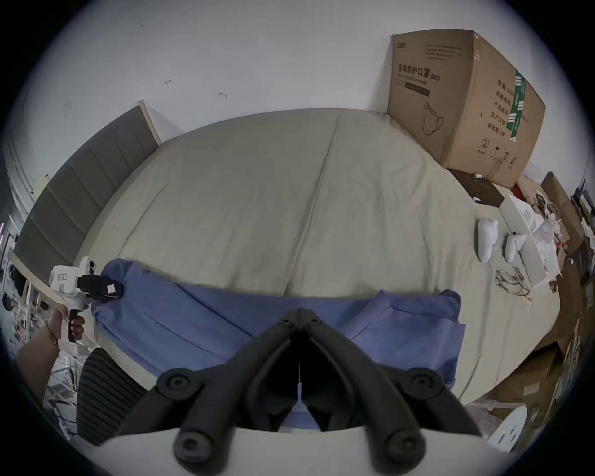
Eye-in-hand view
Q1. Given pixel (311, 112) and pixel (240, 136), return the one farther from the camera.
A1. pixel (311, 112)

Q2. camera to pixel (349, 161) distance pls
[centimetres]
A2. 41.9

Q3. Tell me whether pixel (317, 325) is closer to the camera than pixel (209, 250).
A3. Yes.

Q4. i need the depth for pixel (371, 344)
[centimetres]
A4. 18.4

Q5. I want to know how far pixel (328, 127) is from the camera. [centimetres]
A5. 58.4

